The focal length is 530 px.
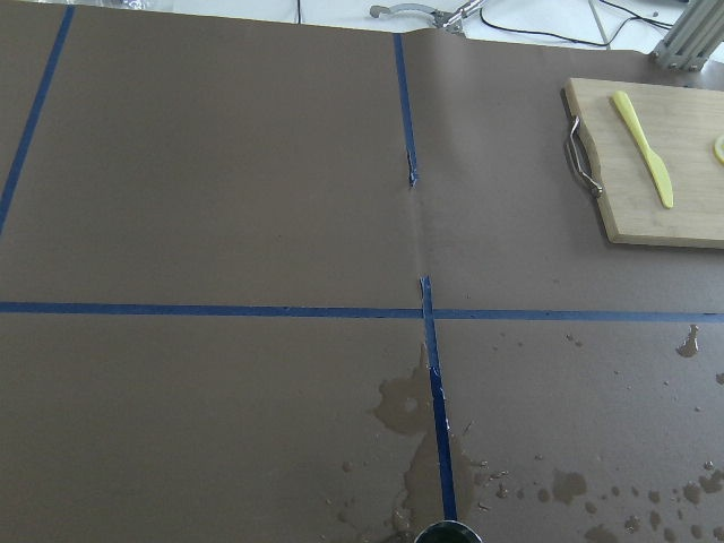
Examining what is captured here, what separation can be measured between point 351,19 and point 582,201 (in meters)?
0.487

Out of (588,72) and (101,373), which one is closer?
(101,373)

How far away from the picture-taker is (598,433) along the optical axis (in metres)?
0.473

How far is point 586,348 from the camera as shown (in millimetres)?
510

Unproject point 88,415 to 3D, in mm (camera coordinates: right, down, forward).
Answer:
(-220, 114, 422)

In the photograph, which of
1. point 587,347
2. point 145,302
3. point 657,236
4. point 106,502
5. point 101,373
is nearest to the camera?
point 106,502

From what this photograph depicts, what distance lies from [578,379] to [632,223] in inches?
7.60

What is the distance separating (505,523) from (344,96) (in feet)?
1.559

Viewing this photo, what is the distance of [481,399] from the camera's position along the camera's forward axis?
473 mm

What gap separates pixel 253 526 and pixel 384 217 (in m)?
0.310

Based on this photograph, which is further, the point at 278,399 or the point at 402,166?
the point at 402,166

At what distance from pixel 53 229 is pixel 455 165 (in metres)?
0.415

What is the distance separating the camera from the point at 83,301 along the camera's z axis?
465 mm

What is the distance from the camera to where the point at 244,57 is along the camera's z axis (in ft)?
2.059

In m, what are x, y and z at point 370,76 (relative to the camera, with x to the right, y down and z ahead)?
(0.010, -0.242, 0.641)

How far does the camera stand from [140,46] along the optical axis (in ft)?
2.009

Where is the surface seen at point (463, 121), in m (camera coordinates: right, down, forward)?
(0.120, -0.182, 0.627)

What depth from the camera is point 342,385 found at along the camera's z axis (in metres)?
0.461

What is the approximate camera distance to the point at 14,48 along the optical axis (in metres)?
0.586

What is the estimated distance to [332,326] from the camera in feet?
1.594

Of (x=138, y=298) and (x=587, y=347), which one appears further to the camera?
(x=587, y=347)

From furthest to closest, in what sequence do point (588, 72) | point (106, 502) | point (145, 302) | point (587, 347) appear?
point (588, 72) > point (587, 347) > point (145, 302) > point (106, 502)

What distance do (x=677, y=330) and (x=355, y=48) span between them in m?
0.491
